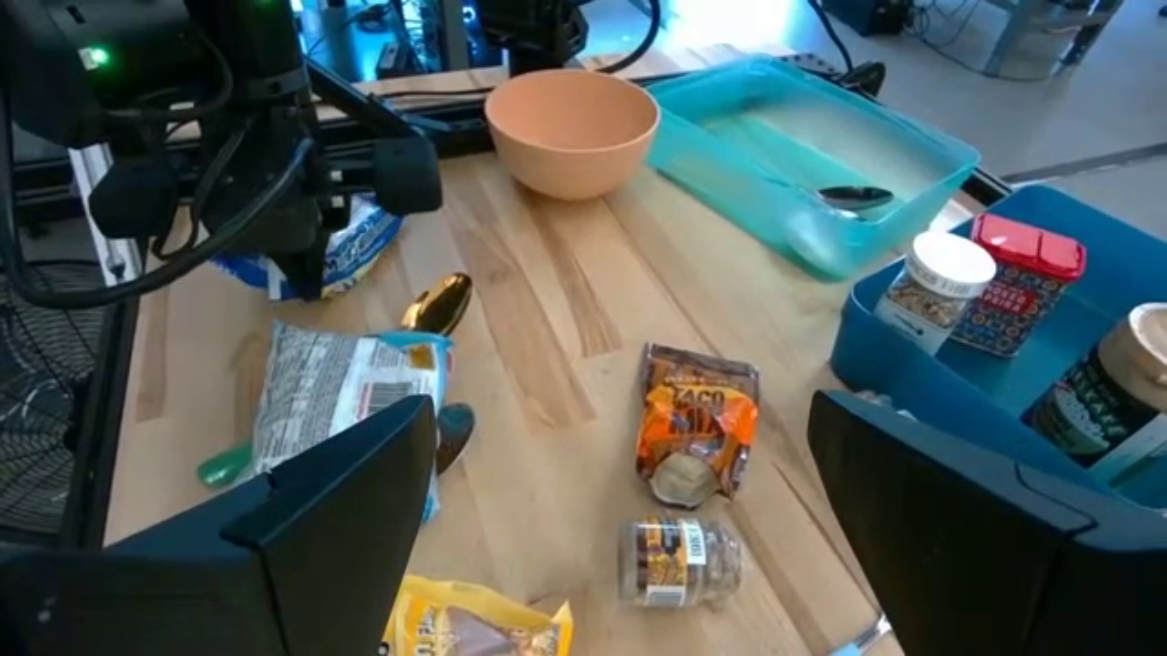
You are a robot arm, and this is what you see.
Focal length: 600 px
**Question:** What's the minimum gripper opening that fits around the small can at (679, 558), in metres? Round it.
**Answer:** ~0.04 m.

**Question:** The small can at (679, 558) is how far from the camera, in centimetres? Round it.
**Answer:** ~28 cm.

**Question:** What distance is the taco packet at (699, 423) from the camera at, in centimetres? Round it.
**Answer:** ~35 cm.

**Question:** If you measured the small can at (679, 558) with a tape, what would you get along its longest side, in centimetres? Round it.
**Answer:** ~6 cm.

